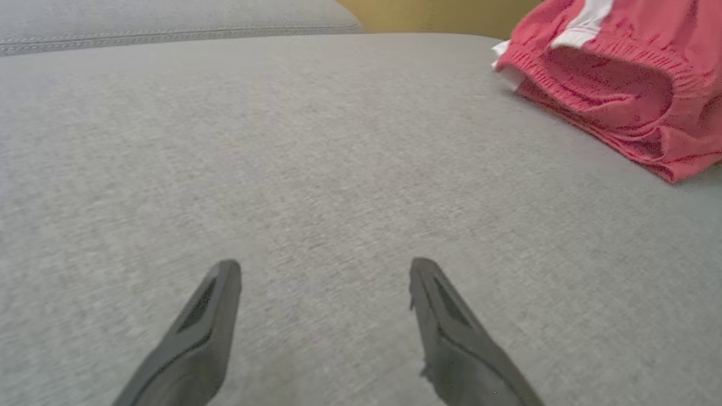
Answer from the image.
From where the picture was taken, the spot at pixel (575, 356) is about 5.3 in away.
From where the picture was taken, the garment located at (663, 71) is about 10.0 in away.
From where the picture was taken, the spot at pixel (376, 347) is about 4.6 in away.
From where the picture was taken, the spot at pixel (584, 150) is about 10.3 in away.
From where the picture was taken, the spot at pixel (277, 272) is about 5.0 in away.
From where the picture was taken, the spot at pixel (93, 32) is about 16.4 in away.
